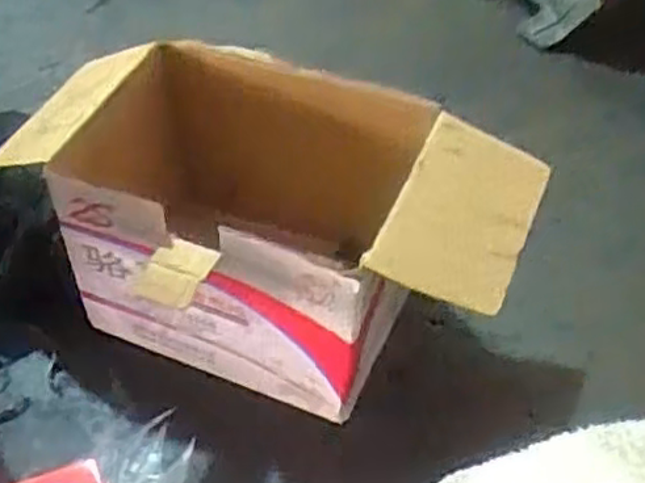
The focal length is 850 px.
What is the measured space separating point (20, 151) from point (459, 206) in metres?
0.36

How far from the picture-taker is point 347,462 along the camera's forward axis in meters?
0.79

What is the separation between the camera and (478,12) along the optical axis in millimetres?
1185

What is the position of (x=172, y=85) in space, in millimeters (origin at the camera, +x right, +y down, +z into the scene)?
(-146, -149, 824)

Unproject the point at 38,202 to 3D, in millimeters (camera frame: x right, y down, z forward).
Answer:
(-270, -37, 792)

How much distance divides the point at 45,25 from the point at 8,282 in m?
0.50

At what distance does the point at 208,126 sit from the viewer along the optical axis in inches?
33.68

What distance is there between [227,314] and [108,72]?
25.6 cm

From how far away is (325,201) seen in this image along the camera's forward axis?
878 mm

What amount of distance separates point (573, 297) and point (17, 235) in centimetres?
53.3

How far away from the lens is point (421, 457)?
2.556 ft

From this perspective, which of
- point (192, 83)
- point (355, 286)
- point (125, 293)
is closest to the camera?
point (355, 286)

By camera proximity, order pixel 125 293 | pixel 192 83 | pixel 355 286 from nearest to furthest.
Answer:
pixel 355 286
pixel 125 293
pixel 192 83

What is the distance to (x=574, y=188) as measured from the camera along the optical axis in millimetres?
907

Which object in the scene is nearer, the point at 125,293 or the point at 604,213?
the point at 125,293

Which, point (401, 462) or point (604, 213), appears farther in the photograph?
point (604, 213)

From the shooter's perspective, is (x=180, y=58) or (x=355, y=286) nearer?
(x=355, y=286)

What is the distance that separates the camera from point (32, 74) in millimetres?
1176

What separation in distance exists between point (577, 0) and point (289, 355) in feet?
2.08

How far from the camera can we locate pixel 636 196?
896 mm

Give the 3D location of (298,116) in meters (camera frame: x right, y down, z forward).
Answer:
(-0.024, -0.115, 0.799)

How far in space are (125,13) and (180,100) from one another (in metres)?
0.49

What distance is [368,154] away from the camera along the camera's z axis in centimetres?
81.7
